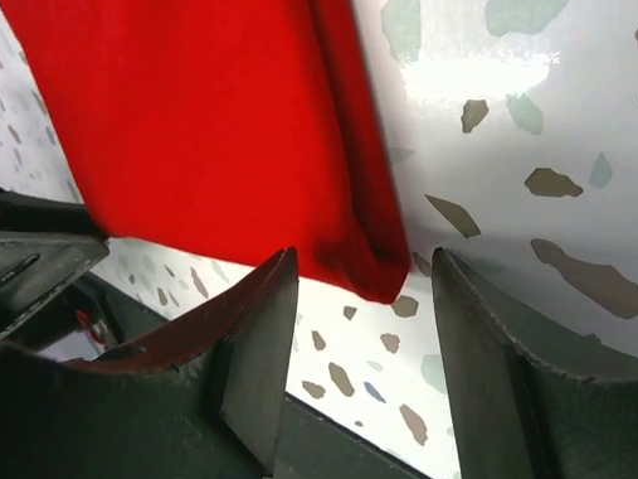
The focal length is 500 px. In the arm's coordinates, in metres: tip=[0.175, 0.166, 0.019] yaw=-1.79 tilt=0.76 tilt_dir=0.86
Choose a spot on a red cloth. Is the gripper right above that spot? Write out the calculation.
Red cloth: at (181, 22)
Going straight down, the gripper lands at: (377, 249)
Gap right in the picture ≈ -0.081 m
Gap up in the picture ≈ 0.058 m
Picture right, in the arm's axes = (cos(yaw), sin(yaw)) = (cos(-1.79), sin(-1.79)) = (-0.217, -0.976)
Picture up, in the arm's axes = (-sin(yaw), cos(yaw)) = (0.976, -0.217)
Move = gap right × picture right + gap up × picture up = -0.081 × (-0.217, -0.976) + 0.058 × (0.976, -0.217) = (0.074, 0.066) m
Target = tip + move = (0.175, 0.166) + (0.074, 0.066) = (0.249, 0.232) m
Length of the move = √(0.074² + 0.066²) = 0.099 m
Lined up (within 0.02 m)? 0.099 ≥ 0.02, so no
